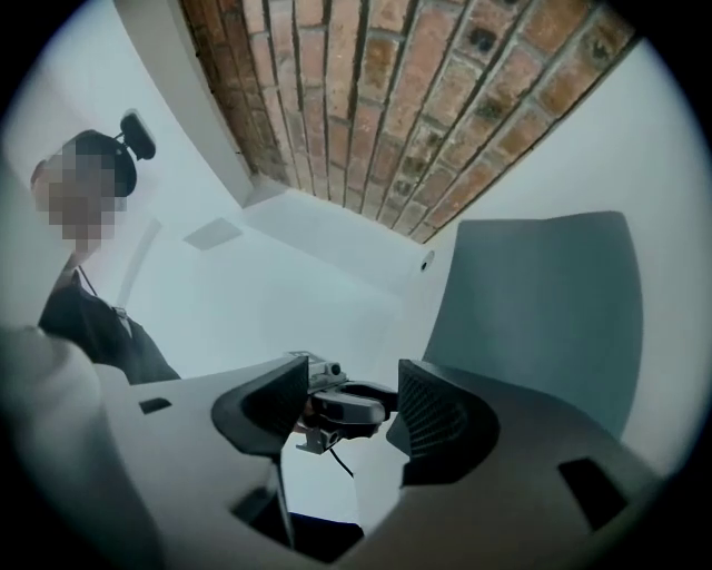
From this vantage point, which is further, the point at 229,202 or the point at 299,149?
the point at 229,202

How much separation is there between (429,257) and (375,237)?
0.649 feet

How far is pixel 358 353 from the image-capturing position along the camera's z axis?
1.848ft

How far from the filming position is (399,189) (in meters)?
0.375

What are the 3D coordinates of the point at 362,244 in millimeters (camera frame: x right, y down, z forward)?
(31, -114, 551)

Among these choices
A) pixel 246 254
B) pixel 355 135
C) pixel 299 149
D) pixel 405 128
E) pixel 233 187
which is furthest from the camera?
pixel 246 254

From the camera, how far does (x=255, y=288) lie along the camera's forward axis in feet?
2.093

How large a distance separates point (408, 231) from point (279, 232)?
435 mm

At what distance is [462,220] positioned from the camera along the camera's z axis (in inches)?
12.86

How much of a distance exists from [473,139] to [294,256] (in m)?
0.591

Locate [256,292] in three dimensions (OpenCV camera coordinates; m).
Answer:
(-0.398, 0.057, 0.636)

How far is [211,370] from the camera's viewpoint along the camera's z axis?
1.858 feet

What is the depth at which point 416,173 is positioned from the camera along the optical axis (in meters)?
0.310

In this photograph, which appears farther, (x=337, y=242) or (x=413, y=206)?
(x=337, y=242)

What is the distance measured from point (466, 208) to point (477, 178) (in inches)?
3.33

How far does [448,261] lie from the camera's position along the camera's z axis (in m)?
0.329

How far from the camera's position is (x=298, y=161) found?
1.399 ft
